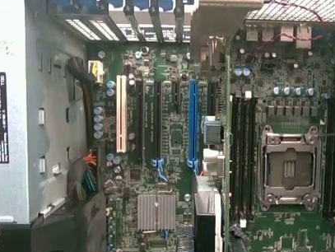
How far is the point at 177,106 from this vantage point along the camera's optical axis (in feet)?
1.237

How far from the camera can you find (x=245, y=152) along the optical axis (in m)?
0.373

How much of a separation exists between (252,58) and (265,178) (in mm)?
140

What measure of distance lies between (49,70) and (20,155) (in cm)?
7.8

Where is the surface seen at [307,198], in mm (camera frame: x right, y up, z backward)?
(167, -87, -372)

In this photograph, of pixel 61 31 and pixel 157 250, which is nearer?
pixel 61 31

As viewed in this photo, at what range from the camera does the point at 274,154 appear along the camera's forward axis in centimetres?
37.2

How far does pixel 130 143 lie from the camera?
1.245 ft

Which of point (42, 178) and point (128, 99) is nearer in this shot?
point (42, 178)

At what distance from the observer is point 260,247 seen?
1.248 ft

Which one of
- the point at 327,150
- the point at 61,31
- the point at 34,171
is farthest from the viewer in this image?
the point at 327,150

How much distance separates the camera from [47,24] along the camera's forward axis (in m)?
0.272

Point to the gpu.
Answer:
(209,243)

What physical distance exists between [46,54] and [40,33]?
0.018m

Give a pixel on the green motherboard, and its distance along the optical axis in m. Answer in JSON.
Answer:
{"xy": [294, 243], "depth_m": 0.379}

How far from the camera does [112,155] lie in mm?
379

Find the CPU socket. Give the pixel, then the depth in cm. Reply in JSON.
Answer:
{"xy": [290, 165], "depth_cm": 37.2}

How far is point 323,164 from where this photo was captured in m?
0.372

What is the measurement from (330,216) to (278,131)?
120mm

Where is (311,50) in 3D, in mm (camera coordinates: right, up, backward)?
(168, 89, -367)
